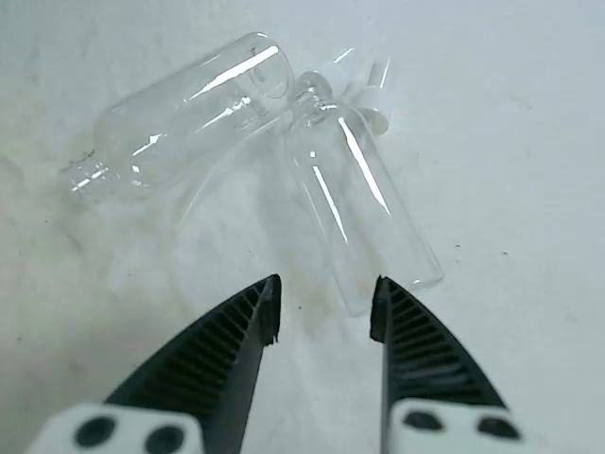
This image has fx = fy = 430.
Question: How far from the camera would you say the spot at pixel (455, 17) is? Answer in a sentence.
Answer: The spot at pixel (455, 17) lies at roughly 315 millimetres from the camera.

Question: Let me know how far beyond the spot at pixel (143, 45) the spot at pixel (381, 32) sits along the viewing direction. Answer in a sentence.
Answer: From the viewpoint, the spot at pixel (381, 32) is farther than the spot at pixel (143, 45) by approximately 46 millimetres.

Question: From the camera, how far is the spot at pixel (285, 425)? Answer in a sentence.
Answer: Along the camera's viewing axis, the spot at pixel (285, 425) is 166 millimetres out.

Question: Check whether the distance from the camera to the spot at pixel (75, 150) exceeds 100 millimetres.
Answer: yes

Question: At what distance from the camera does the spot at pixel (363, 353) appear? Tell me briefly.
Answer: The spot at pixel (363, 353) sits 185 millimetres from the camera.

Question: How far apart, point to point, are the spot at pixel (381, 32) and the spot at pixel (143, 45)? Answer in a sentence.
Answer: The 3D distance between the spot at pixel (381, 32) and the spot at pixel (143, 45) comes to 153 millimetres.

